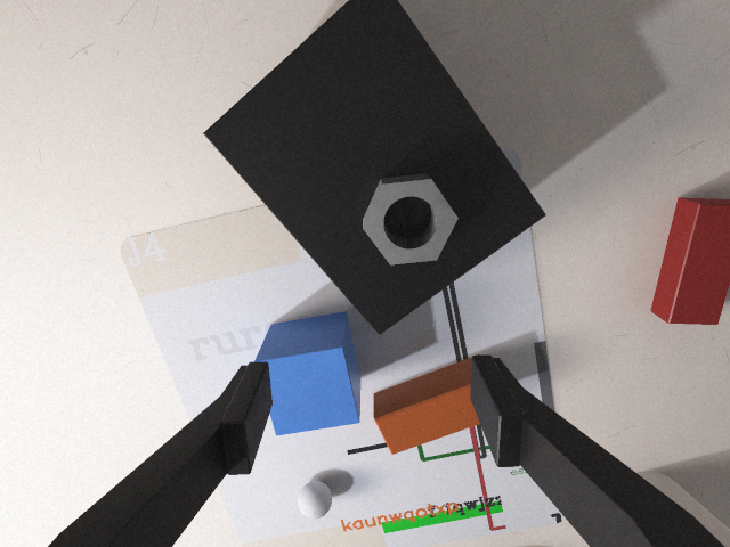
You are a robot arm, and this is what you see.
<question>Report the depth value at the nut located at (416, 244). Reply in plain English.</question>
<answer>Estimated at 9.1 inches.</answer>
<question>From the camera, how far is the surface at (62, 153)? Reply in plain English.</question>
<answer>Its depth is about 11.9 inches.</answer>
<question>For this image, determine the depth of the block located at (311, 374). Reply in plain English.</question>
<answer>Roughly 11.4 inches.</answer>
